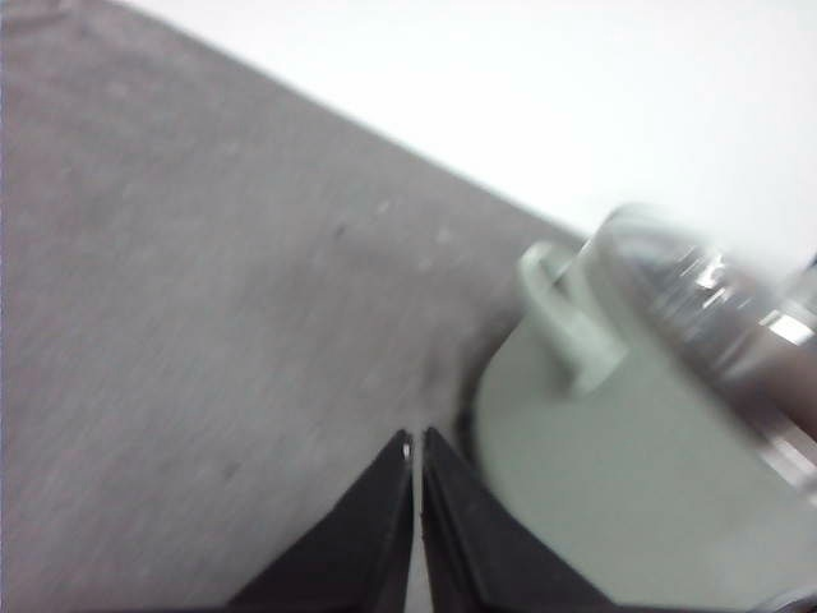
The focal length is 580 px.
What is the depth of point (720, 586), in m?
0.212
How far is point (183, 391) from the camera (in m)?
0.279
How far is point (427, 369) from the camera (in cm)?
38.4
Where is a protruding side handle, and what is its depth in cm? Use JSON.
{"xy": [585, 348], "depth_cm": 23.5}
